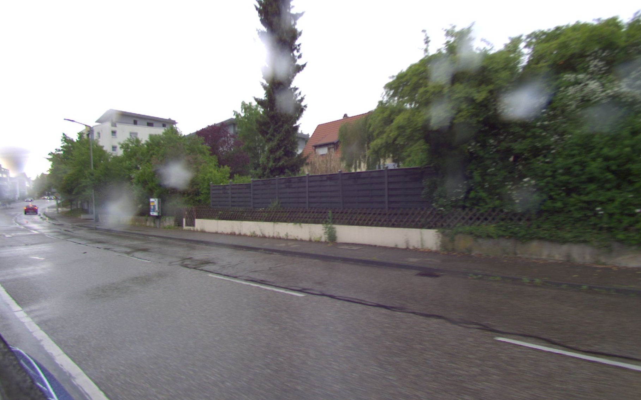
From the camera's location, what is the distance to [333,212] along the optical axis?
1233cm

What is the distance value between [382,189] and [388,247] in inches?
81.9

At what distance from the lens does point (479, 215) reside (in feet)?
29.5

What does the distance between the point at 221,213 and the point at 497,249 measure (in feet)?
41.0

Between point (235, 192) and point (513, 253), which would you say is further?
point (235, 192)

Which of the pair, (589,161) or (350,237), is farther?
(350,237)

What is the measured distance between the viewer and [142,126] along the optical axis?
68.4 m

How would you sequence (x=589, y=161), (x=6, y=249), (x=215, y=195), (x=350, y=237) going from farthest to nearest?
(x=215, y=195) > (x=6, y=249) > (x=350, y=237) > (x=589, y=161)

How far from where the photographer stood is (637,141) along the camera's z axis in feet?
22.8

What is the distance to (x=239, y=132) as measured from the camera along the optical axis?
4539 cm

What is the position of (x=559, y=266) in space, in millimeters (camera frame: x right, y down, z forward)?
(5251, 1415, 7688)

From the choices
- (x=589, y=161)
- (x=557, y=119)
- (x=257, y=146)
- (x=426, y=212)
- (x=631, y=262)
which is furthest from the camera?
(x=257, y=146)

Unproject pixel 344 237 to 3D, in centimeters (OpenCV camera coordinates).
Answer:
(81, 122, 1188)

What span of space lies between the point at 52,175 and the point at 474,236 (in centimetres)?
5431

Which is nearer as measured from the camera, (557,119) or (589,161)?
(589,161)

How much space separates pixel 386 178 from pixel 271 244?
5.48 metres

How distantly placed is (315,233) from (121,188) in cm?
2012

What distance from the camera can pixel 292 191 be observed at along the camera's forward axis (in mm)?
14886

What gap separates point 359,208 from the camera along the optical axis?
11.5 metres

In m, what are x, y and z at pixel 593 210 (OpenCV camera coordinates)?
(5.81, 0.22, 7.48)

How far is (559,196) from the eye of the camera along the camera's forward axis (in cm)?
775

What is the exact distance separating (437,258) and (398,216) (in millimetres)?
1731

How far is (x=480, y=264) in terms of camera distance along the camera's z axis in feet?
25.2
